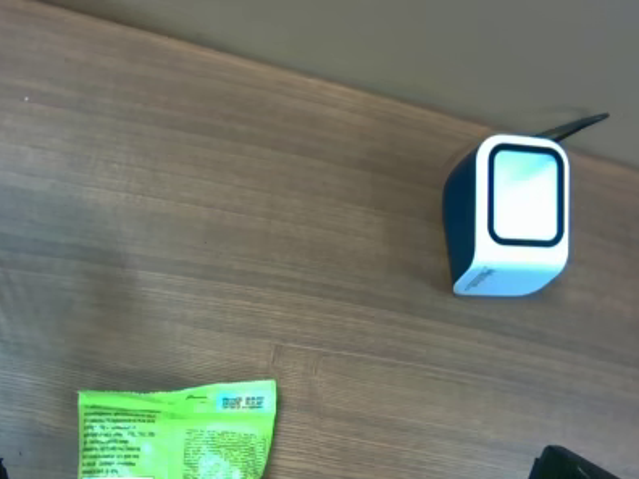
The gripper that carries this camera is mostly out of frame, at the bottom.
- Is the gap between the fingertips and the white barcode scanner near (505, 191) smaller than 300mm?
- no
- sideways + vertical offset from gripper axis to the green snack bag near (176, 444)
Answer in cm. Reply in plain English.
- The in-plane displacement from the gripper axis to the green snack bag near (176, 444) amounts to 6.4cm to the left and 18.2cm down.
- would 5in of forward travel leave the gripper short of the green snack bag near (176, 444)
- yes
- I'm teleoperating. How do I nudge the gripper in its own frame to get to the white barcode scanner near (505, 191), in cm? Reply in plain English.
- The hand-frame displacement from the fingertips to the white barcode scanner near (505, 191) is 19.4cm to the right, 4.2cm down and 35.1cm forward.
